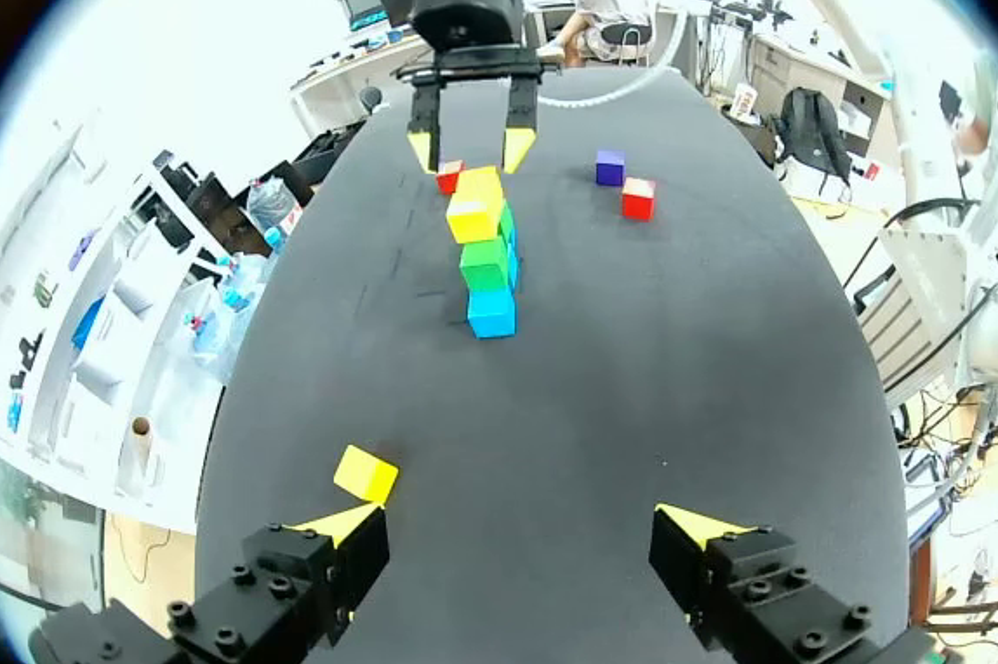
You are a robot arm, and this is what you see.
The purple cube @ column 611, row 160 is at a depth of 34 cm.
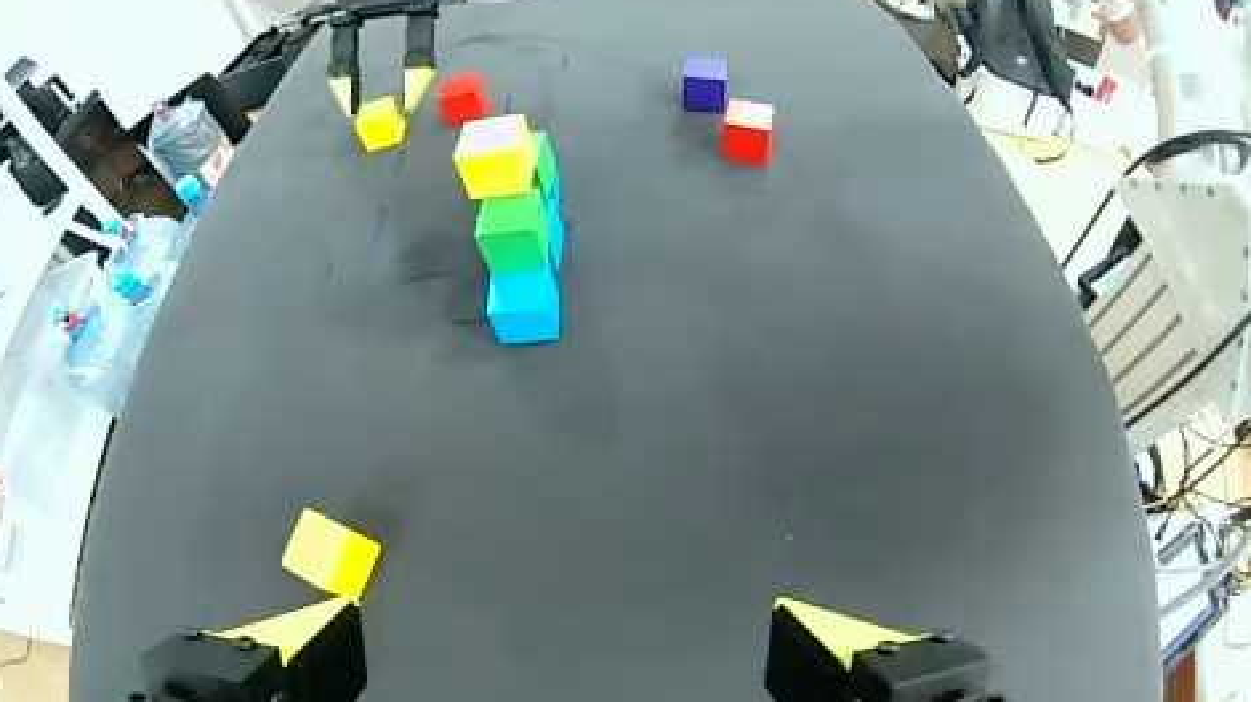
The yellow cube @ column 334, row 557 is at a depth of 23 cm.
